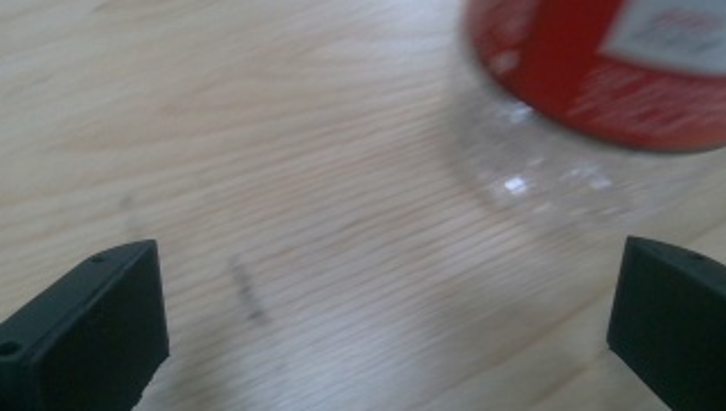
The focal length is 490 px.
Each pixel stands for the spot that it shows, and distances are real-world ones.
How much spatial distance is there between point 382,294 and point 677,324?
59 millimetres

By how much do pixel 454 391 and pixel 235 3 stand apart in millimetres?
142

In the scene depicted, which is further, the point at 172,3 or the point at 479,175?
the point at 172,3

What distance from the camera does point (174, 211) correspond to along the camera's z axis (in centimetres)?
12.8

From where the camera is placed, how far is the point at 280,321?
0.371ft

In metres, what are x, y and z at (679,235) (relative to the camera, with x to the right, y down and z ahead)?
(0.080, 0.008, 0.127)

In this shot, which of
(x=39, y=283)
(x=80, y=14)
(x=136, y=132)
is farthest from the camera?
(x=80, y=14)

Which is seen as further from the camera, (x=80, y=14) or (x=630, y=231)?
(x=80, y=14)

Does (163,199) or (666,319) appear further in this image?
(163,199)

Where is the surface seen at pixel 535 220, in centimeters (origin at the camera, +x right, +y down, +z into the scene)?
(4.4, 0.4, 12.9)

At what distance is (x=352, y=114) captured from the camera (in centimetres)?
14.5

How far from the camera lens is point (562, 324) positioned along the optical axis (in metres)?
0.114

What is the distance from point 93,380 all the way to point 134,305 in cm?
1.3

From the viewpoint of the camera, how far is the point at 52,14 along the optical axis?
0.545 feet

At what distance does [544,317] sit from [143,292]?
0.287ft

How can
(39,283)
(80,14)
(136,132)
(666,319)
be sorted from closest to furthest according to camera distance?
1. (666,319)
2. (39,283)
3. (136,132)
4. (80,14)

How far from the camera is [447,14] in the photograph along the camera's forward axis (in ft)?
0.551

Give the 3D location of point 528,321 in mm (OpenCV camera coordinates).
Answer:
(38, 27, 114)

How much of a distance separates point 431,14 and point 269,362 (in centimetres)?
12.4

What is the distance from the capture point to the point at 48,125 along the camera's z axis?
0.141m

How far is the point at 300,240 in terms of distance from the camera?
124 millimetres

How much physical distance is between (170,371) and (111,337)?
4.2cm

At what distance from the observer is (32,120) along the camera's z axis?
14.2 centimetres
